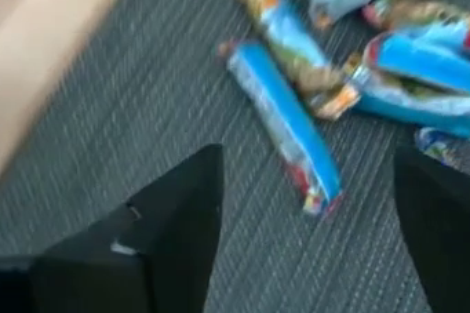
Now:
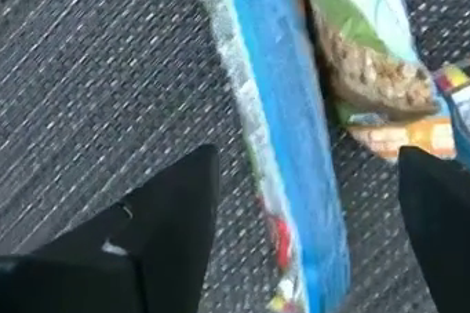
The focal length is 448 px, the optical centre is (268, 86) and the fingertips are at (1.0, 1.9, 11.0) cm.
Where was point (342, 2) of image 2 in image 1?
[291, 50]
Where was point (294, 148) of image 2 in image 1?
[292, 117]
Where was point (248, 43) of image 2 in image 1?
[257, 75]
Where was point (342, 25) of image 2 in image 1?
[294, 58]
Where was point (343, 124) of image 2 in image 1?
[310, 109]
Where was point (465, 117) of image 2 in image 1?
[360, 82]
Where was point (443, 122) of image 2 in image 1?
[352, 90]
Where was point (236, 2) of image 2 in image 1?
[247, 60]
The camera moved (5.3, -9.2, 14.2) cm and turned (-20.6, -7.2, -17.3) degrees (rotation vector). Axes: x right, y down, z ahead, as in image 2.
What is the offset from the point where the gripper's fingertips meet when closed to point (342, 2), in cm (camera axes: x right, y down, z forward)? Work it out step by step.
In image 1: (291, 50)
Lens distortion: small
Without the rotation = (291, 50) rotated by (20.6, 7.2, 17.3) degrees = (390, -105)
Disparity in y = -105 - 2 = -107 px
Pixels from centre = -105 - 86 = -191 px
Depth = (focal length * move down - pixels from centre * move ahead) / disparity = (448 * (-9.2) - (-191) * 14.2) / (-107) = (-4121.6 - (-2712.2)) / (-107) = -1409.4 / (-107) = 13.2 cm
Right of the camera = (x - centre x) * depth / focal length = (342 - 268) * 13.2 / 448 = 2.2 cm
Down from the camera = (y - centre y) * depth / focal length = (2 - 86) * 13.2 / 448 = -2.5 cm
From the fingertips = (right, down, depth) - fingertips = (2.2, -2.5, 13.2) - (1.0, 1.9, 11.0) = (1.2, -4.4, 2.2) cm
Would the fingertips close on that exact spot? no
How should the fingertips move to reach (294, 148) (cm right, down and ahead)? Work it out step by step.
In image 1: (292, 117)
Lens distortion: small
Without the rotation = (292, 117) rotated by (20.6, 7.2, 17.3) degrees = (365, -31)
Disparity in y = -31 - 148 = -179 px
Pixels from centre = -31 - 86 = -117 px
Depth = (focal length * move down - pixels from centre * move ahead) / disparity = (448 * (-9.2) - (-117) * 14.2) / (-179) = (-4121.6 - (-1661.4)) / (-179) = -2460.2 / (-179) = 13.7 cm
Right of the camera = (x - centre x) * depth / focal length = (294 - 268) * 13.7 / 448 = 0.8 cm
Down from the camera = (y - centre y) * depth / focal length = (148 - 86) * 13.7 / 448 = 1.9 cm
From the fingertips = (right, down, depth) - fingertips = (0.8, 1.9, 13.7) - (1.0, 1.9, 11.0) = (-0.2, 0.0, 2.7) cm
Would the fingertips close on that exact spot? no
